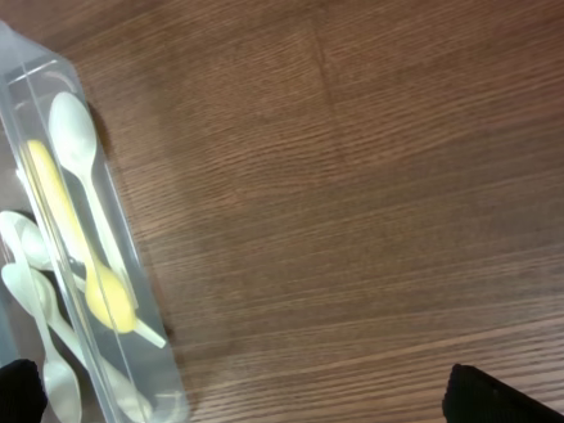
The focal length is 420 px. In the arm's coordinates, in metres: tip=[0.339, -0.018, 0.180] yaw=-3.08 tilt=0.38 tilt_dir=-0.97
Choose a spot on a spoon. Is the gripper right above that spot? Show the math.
Spoon: pixel (134, 404)
Spot straight below the gripper: (301, 254)
Error right in the picture: about -0.124 m
Error up in the picture: about -0.120 m
Picture right, in the arm's axes = (cos(yaw), sin(yaw)) = (cos(-3.08), sin(-3.08)) = (-0.998, -0.062)
Picture up, in the arm's axes = (-sin(yaw), cos(yaw)) = (0.062, -0.998)
Move = error right * picture right + error up * picture up = -0.124 * (-0.998, -0.062) + (-0.120) * (0.062, -0.998) = (0.116, 0.127) m
New position = tip + move = (0.339, -0.018) + (0.116, 0.127) = (0.455, 0.109) m
Length of the move = sqrt(0.116^2 + 0.127^2) = 0.172 m
Lined up (within 0.02 m)? 0.172 >= 0.02, so no
